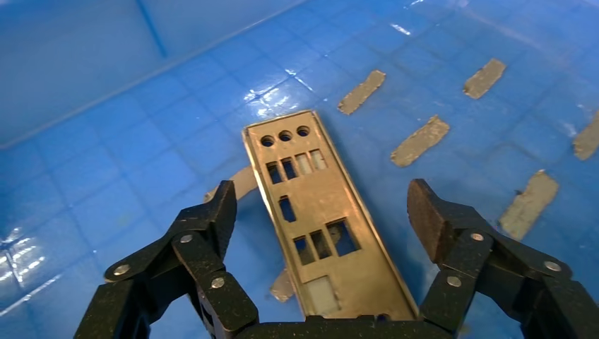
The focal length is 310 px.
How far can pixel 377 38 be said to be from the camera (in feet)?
0.78

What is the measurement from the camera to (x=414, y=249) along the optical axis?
156 mm

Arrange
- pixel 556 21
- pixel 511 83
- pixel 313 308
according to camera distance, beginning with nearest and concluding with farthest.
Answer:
pixel 313 308, pixel 511 83, pixel 556 21

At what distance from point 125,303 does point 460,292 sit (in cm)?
9.1

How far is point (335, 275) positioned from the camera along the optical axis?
14.1 centimetres

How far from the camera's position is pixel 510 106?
20.4cm

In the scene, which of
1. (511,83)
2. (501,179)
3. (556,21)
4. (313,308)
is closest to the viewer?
(313,308)

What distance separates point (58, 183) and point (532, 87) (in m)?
0.31

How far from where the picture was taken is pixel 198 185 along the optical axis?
174 millimetres

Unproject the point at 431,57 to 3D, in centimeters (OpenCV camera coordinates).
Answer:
(9.8, -8.6, 22.6)

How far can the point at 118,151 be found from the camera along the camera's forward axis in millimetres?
186

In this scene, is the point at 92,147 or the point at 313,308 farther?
the point at 92,147

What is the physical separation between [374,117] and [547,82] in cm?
13.0

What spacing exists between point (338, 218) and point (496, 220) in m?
0.09

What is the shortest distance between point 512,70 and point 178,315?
266 millimetres

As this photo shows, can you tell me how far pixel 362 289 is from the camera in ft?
0.45

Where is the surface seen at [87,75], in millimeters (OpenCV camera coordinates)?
(-132, -61, 188)

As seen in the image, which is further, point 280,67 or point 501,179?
point 280,67

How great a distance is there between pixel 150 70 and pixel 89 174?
0.08 m

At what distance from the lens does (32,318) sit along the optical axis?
14.0 cm

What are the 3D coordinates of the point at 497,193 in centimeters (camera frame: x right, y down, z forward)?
(11.1, 1.1, 17.1)

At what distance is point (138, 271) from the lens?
0.316 ft
